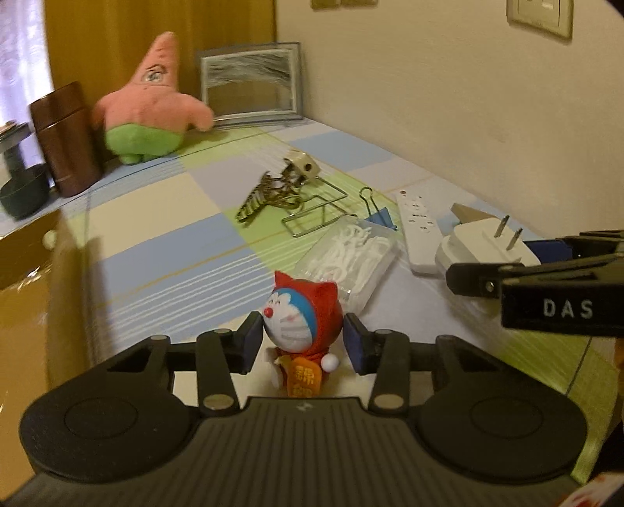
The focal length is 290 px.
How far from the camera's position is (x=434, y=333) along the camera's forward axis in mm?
195

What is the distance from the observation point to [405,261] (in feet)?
0.83

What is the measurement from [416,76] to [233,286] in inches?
14.55

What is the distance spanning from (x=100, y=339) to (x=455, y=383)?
24.5 cm

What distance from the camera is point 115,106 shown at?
0.38 metres

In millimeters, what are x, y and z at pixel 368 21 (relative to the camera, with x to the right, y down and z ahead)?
(102, -360, 356)

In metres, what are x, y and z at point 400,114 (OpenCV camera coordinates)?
(0.149, -0.206, 0.403)

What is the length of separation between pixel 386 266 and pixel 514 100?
261mm

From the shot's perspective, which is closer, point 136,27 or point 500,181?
point 500,181

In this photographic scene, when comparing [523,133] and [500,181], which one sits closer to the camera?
[523,133]

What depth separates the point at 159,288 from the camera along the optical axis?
0.764 ft

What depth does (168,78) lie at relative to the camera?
16.46 inches

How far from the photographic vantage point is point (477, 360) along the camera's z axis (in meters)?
0.08

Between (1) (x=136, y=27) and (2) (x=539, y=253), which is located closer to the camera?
(2) (x=539, y=253)

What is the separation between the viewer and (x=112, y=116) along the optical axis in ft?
1.25

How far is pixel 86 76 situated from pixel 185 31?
21.5 cm

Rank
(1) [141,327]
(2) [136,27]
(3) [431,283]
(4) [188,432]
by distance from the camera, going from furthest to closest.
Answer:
(2) [136,27] → (3) [431,283] → (1) [141,327] → (4) [188,432]

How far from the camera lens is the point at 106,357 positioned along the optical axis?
176mm

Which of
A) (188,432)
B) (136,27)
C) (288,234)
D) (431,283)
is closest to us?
(188,432)

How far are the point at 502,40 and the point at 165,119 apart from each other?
0.50 m

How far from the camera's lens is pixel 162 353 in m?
0.08

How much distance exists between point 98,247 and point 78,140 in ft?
0.80

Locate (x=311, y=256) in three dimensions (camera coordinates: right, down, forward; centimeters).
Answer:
(0.6, 0.8, 23.5)
